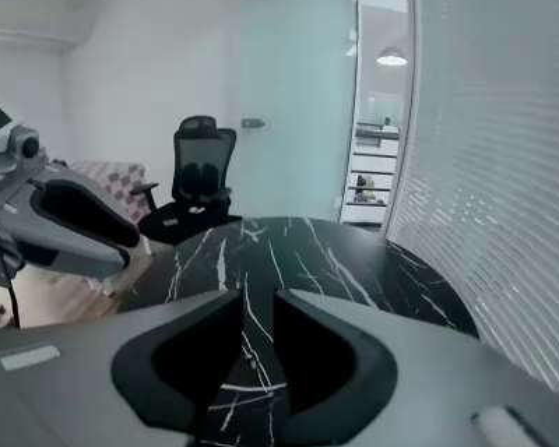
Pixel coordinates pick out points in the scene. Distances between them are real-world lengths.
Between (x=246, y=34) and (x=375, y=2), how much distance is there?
122.2 centimetres

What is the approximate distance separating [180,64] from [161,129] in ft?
2.033

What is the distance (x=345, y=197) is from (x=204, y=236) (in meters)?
1.518

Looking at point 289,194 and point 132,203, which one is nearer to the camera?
point 132,203

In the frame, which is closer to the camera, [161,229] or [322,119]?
[161,229]

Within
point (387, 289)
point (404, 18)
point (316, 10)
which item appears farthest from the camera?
point (404, 18)

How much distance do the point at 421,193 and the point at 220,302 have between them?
2.748 feet

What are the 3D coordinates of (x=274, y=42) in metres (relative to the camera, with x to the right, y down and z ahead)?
(-0.013, -1.406, 1.281)

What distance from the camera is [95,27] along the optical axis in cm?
111.0

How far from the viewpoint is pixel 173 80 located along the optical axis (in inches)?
56.50

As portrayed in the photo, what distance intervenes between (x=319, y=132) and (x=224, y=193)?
96.8cm

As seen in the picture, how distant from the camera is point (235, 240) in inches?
26.02

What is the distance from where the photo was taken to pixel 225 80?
143.9 centimetres

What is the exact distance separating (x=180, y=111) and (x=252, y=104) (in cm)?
66.0

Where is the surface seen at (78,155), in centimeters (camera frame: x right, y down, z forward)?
(-238.7, -71.4, 178.8)

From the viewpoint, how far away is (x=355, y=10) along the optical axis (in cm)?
112.3

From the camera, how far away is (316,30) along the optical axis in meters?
1.223

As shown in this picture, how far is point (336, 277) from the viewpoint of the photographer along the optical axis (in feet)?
1.779

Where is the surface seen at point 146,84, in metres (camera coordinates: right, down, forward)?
(-1.234, -1.252, 1.449)

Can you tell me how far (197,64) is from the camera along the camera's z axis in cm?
137.3

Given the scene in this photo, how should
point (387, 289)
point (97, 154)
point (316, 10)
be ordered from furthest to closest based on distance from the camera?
point (97, 154)
point (316, 10)
point (387, 289)

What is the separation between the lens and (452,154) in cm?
52.8
